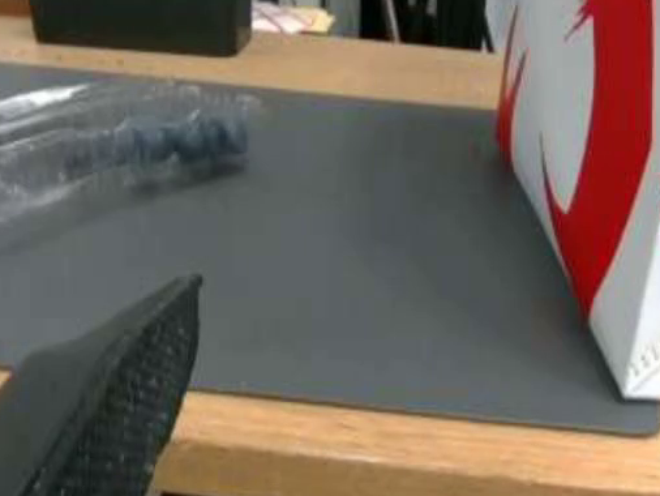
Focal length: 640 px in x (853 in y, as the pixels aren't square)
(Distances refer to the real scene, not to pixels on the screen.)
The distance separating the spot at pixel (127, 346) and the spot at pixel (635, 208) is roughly 8.6in.
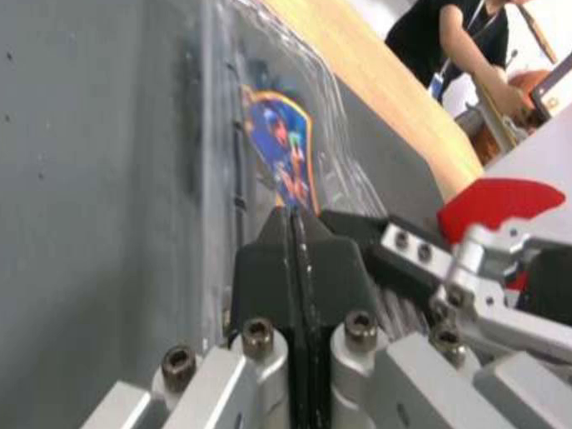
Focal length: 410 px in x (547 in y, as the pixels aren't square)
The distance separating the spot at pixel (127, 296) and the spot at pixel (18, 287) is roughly 1.3in.
